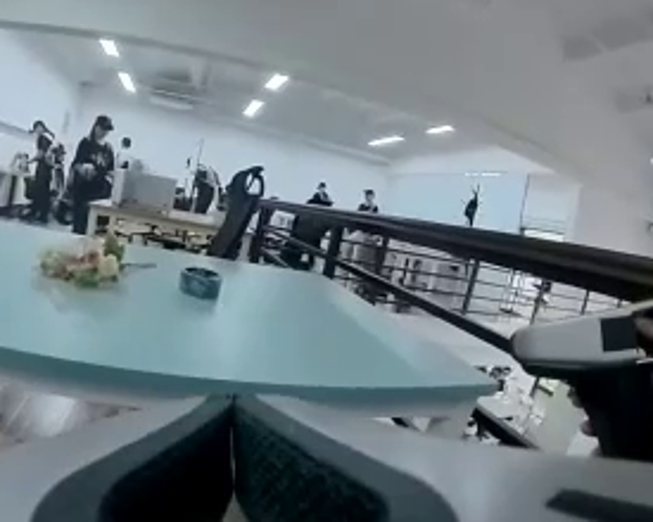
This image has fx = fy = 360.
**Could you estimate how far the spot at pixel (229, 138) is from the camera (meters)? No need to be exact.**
5.5 m

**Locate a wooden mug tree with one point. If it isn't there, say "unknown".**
unknown

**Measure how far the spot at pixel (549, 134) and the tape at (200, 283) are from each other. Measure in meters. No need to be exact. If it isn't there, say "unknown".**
4.6 m

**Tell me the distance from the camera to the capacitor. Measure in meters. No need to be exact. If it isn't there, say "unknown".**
unknown

